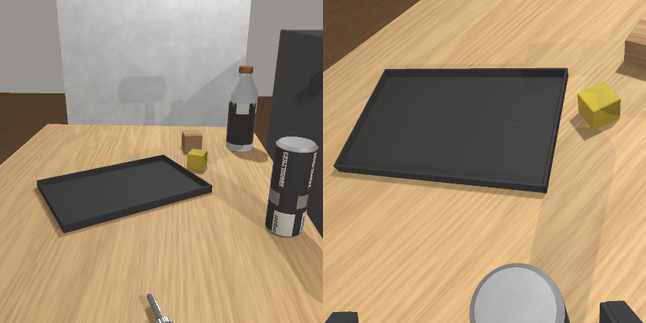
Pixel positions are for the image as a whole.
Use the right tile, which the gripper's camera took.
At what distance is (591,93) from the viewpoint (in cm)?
41.5

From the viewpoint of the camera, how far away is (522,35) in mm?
547

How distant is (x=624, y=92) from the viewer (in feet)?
1.464

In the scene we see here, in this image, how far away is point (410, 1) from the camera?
2.233 meters

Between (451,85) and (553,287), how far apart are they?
359 millimetres

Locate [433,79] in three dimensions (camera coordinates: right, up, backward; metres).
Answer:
(-0.071, 0.114, -0.536)

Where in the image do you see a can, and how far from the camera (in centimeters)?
[519, 307], 21.2 centimeters

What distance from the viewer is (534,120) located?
0.452 meters

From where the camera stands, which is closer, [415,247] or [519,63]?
[415,247]

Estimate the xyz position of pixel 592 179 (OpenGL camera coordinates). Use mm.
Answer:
(110, -18, -394)

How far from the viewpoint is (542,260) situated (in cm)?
36.0

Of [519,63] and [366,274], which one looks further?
[519,63]

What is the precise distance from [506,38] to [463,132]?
17.5cm

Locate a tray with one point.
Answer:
(460, 127)

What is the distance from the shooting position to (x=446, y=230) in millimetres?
402

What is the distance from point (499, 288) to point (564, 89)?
0.296 metres

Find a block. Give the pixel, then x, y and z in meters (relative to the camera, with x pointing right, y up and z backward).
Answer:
[599, 105], at (0.120, 0.059, -0.404)

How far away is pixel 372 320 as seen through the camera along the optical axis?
0.368 metres

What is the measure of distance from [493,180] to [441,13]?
351 millimetres
